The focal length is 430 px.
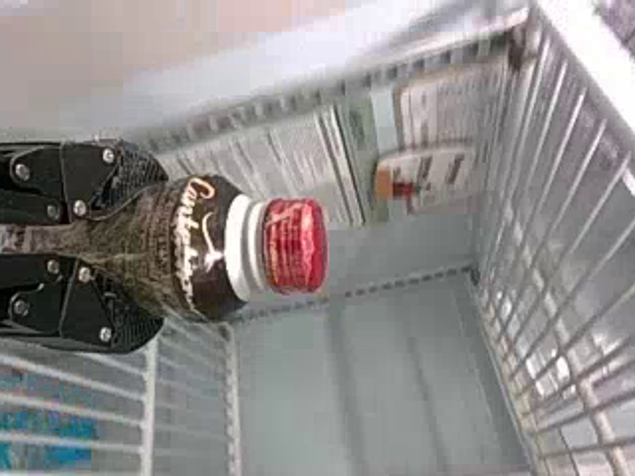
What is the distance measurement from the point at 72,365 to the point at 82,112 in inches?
5.81

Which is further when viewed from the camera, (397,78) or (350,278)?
(350,278)

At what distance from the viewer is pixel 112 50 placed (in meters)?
0.200

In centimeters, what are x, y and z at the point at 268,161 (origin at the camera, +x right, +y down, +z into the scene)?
(-3.2, -4.9, 27.8)

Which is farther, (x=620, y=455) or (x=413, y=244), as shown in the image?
(x=413, y=244)

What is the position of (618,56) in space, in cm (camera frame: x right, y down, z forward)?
(10.4, -6.3, 15.3)

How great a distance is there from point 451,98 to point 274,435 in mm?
365

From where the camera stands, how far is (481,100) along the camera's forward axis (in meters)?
0.258

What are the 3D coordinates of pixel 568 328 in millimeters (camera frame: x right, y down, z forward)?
(140, 51, 247)

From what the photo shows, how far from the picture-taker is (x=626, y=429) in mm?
212

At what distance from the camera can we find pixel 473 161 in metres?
0.302

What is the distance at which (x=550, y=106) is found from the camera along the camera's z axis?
0.200 m

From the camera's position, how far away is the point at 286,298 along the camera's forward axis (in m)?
0.466

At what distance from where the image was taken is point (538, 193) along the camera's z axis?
24.2 cm

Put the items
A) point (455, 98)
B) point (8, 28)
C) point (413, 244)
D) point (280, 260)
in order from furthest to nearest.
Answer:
point (413, 244) > point (455, 98) > point (8, 28) > point (280, 260)

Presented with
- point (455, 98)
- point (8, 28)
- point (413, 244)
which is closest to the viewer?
point (8, 28)

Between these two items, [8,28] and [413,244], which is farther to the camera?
[413,244]

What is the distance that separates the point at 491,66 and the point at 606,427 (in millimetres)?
200

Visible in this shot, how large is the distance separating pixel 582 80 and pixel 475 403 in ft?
1.129

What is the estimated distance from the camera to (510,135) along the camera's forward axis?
26.0cm

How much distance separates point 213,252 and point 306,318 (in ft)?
1.220

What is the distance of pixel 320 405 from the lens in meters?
0.449

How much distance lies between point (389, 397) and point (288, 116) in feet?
1.029
